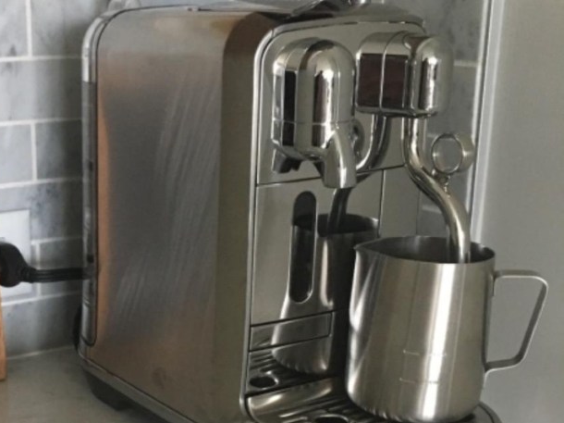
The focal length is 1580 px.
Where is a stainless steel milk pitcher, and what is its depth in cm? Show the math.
Pixel: (423, 328)
Edge pixels: (401, 421), (447, 241)
Span in pixels = √((447 − 401)² + (421 − 241)²) = 186 px
True span ≈ 10.4 cm
Depth = focal length × true span / span in pixels = 1580 × 10.4 / 186 = 88.3 cm
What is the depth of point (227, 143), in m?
0.90
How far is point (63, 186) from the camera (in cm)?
117.5
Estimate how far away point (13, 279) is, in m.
1.15
